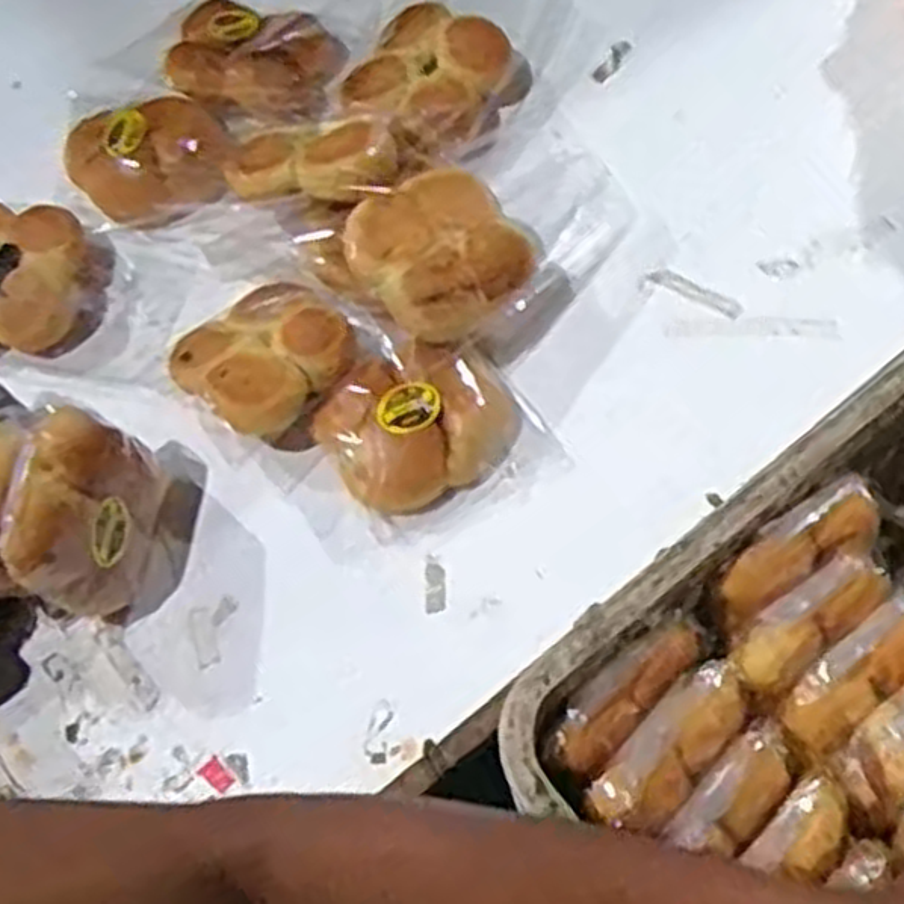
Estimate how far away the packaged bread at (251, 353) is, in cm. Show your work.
Edges: (318, 294), (212, 411)
Actual span ≈ 10.3 cm
Span in pixels = √((318 − 212)² + (411 − 294)²) = 158 px
Focal length ≈ 1080 px
Depth = focal length × actual span / span in pixels = 1080 × 10.3 / 158 = 70.4 cm
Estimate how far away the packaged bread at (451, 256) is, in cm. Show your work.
Edges: (362, 200), (479, 329)
Actual span ≈ 11.1 cm
Span in pixels = √((479 − 362)² + (329 − 200)²) = 174 px
Depth = focal length × actual span / span in pixels = 1080 × 11.1 / 174 = 68.9 cm
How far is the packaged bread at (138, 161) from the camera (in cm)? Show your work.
Edges: (63, 147), (233, 147)
Actual span ≈ 12.3 cm
Span in pixels = 233 − 63 = 170 px
Depth = focal length × actual span / span in pixels = 1080 × 12.3 / 170 = 78.1 cm
